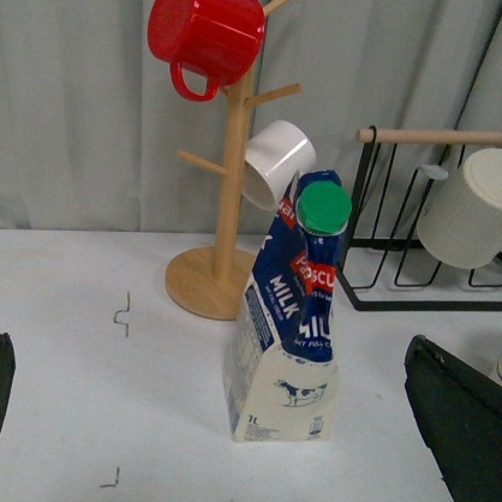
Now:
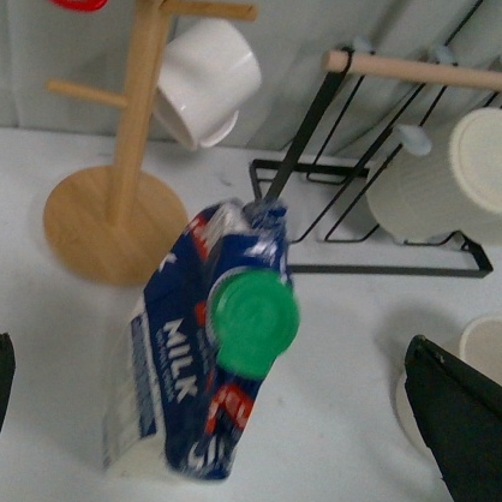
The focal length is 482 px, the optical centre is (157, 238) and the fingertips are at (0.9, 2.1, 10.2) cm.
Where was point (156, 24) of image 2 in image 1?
[242, 114]
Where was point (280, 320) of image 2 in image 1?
[340, 204]
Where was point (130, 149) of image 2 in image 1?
[229, 209]
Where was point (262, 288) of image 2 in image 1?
[326, 188]
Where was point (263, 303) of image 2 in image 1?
[327, 195]
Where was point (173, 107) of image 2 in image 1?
[259, 174]
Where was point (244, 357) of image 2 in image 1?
[320, 221]
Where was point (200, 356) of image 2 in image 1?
[298, 290]
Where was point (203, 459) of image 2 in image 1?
[309, 331]
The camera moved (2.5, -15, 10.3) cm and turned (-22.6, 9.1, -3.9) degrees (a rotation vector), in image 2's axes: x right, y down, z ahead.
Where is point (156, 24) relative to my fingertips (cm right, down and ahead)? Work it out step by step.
In image 1: (242, 114)
Lens distortion: small
Without the rotation = (242, 114) rotated by (22.6, -9.1, 3.9) degrees = (190, -115)
Shift in y = -115 - 24 = -139 px
Pixels from centre = -115 - 238 = -353 px
Depth = (focal length * move down - pixels from centre * move ahead) / shift = (482 * (-15) - (-353) * 10.3) / (-139) = (-7230 - (-3635.9)) / (-139) = -3594.1 / (-139) = 25.9 cm
Right of the camera = (x - centre x) * depth / focal length = (156 - 157) * 25.9 / 482 = -0.1 cm
Down from the camera = (y - centre y) * depth / focal length = (24 - 238) * 25.9 / 482 = -11.5 cm
Offset = (right, down, depth) - fingertips = (-0.1, -11.5, 25.9) - (0.9, 2.1, 10.2) = (-1.0, -13.6, 15.7) cm
Between the fingers? no
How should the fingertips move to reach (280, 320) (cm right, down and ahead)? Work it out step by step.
In image 1: (340, 204)
Lens distortion: small
Without the rotation = (340, 204) rotated by (22.6, -9.1, 3.9) degrees = (279, 15)
Shift in y = 15 - 320 = -305 px
Pixels from centre = 15 - 238 = -223 px
Depth = (focal length * move down - pixels from centre * move ahead) / shift = (482 * (-15) - (-223) * 10.3) / (-305) = (-7230 - (-2296.9)) / (-305) = -4933.1 / (-305) = 16.2 cm
Right of the camera = (x - centre x) * depth / focal length = (280 - 157) * 16.2 / 482 = 4.1 cm
Down from the camera = (y - centre y) * depth / focal length = (320 - 238) * 16.2 / 482 = 2.8 cm
Offset = (right, down, depth) - fingertips = (4.1, 2.8, 16.2) - (0.9, 2.1, 10.2) = (3.2, 0.7, 6.0) cm
Between the fingers? no
